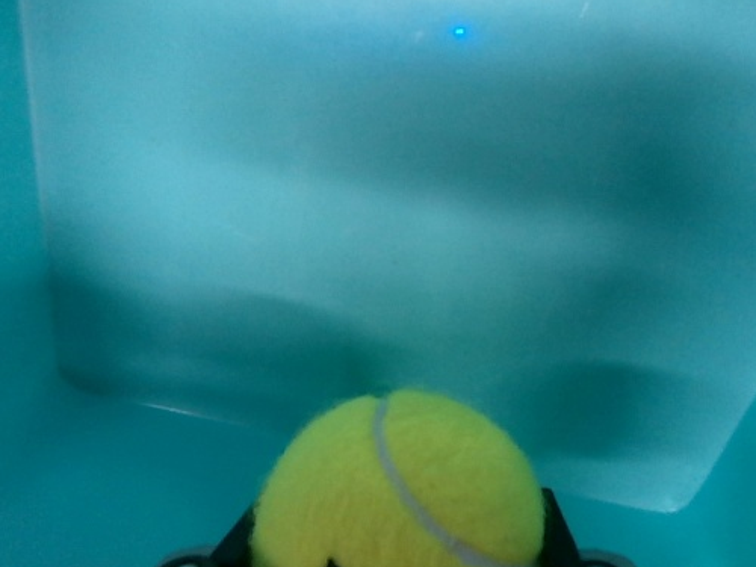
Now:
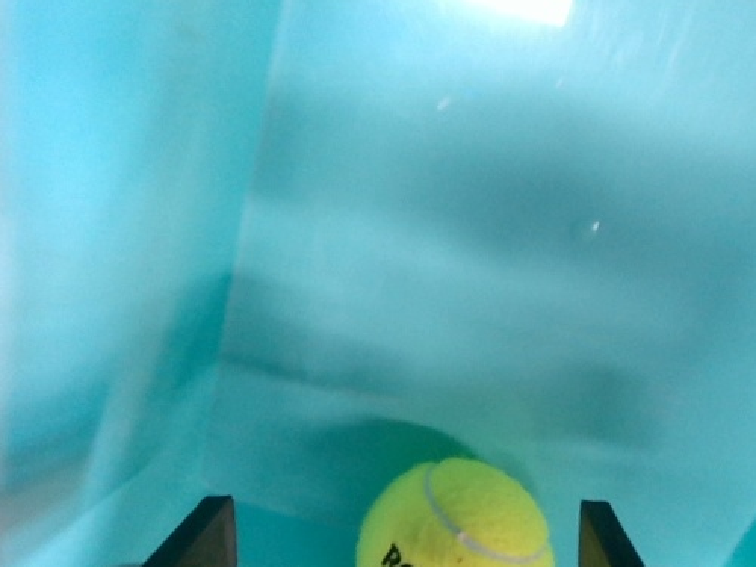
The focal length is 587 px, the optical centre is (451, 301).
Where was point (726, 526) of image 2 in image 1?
[737, 399]
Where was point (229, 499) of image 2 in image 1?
on the gripper
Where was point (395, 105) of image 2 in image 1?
out of view
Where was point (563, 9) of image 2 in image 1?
out of view
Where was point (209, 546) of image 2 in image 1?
on the gripper
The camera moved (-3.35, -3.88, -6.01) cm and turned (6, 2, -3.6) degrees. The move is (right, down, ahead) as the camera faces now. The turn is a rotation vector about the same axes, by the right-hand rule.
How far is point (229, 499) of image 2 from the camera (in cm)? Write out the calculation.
Same point in image 1: it moves with the camera, so can't triangulate
Estimated depth ≈ 14.6 cm
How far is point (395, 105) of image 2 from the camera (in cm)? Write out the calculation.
Same point in image 1: out of view, so can't triangulate
Estimated depth ≈ 18.8 cm
